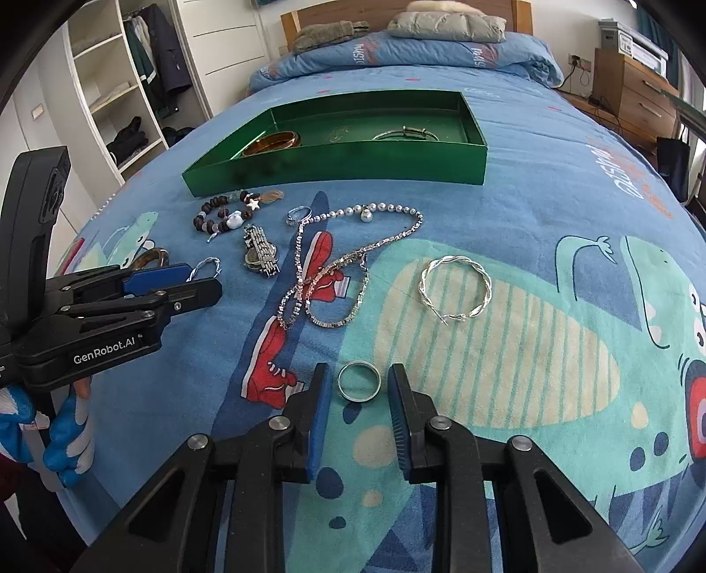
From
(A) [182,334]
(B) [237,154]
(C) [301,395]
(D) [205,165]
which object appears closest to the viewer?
(C) [301,395]

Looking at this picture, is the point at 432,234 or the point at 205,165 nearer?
the point at 432,234

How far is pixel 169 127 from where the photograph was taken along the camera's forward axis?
1.060 meters

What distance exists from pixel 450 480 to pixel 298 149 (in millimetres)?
228

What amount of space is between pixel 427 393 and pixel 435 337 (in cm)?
2.7

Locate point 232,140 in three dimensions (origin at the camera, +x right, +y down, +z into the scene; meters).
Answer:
(-0.170, -0.214, 0.289)

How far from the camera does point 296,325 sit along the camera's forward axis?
139 millimetres

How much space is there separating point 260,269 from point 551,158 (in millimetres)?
301

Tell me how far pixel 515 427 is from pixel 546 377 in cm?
2.8

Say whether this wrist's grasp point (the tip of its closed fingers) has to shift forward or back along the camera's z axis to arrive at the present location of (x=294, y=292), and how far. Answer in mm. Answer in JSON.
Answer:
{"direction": "forward", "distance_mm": 22}

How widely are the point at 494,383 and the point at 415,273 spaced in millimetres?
71

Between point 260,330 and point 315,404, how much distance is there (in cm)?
7.0

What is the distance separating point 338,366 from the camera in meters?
0.124

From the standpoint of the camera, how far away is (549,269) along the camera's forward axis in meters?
0.129

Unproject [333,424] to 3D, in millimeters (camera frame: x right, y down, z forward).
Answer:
(-11, 54, 109)

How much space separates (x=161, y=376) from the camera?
134 millimetres

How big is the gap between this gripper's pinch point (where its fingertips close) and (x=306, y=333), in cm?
3.5

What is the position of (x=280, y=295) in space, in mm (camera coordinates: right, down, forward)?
(-45, -3, 152)

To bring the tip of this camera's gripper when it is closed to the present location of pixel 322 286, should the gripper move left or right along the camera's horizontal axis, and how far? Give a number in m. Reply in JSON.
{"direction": "left", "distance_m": 0.022}

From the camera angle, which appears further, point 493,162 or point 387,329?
point 493,162

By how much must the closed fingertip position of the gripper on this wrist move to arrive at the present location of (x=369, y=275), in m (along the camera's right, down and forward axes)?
(0.004, -0.050, 0.019)

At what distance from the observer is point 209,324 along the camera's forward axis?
149 mm

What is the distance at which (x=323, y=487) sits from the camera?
9.4cm

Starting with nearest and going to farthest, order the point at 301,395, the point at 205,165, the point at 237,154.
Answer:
the point at 301,395 → the point at 205,165 → the point at 237,154

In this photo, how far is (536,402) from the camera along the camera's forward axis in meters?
0.095

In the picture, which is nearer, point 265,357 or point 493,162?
point 265,357

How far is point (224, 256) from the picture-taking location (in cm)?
18.2
